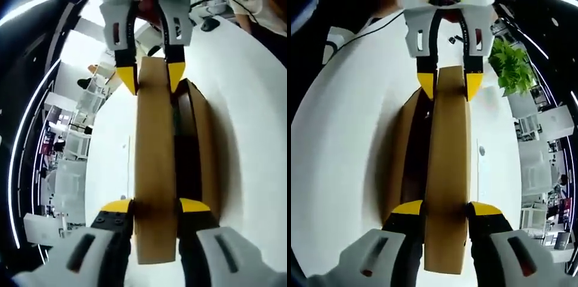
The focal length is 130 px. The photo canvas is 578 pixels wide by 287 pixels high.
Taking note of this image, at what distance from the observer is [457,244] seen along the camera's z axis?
86 millimetres

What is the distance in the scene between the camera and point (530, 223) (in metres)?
1.508

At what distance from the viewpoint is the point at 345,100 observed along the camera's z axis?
215mm

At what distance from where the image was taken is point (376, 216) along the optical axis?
20.8 centimetres

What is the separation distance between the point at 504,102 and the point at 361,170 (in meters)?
1.079

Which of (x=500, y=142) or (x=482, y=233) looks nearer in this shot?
(x=482, y=233)

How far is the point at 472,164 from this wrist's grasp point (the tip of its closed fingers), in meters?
0.316

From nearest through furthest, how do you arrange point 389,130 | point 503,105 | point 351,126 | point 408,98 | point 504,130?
point 351,126, point 389,130, point 408,98, point 504,130, point 503,105

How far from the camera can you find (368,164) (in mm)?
230

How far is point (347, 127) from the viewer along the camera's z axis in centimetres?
21.4

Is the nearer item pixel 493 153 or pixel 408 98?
pixel 408 98

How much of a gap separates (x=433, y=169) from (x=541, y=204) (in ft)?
9.110

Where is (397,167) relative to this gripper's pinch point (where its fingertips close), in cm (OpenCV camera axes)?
(-8.3, -1.5, 8.9)

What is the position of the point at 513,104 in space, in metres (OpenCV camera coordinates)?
(1.110, -0.559, 1.490)

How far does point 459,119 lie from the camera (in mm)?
145

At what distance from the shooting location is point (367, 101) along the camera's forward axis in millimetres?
251

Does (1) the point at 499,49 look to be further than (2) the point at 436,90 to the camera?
Yes

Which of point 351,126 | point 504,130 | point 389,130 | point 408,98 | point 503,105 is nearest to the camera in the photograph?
point 351,126

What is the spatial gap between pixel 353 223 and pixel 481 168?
1.452ft

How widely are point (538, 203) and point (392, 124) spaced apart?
2838 millimetres

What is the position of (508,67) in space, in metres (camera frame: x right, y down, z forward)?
(0.370, -0.389, 0.474)

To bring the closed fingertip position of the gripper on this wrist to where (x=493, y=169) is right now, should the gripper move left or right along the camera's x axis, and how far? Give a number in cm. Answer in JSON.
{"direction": "right", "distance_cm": 24.1}

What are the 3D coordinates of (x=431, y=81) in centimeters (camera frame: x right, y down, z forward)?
(-0.4, -8.1, 15.1)

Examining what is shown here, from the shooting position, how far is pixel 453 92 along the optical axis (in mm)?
166

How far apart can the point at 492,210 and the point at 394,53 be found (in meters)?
0.470

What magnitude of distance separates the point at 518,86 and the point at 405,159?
2.183 feet

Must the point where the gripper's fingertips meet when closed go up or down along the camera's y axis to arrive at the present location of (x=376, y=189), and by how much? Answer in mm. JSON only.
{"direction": "down", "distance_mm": 34}
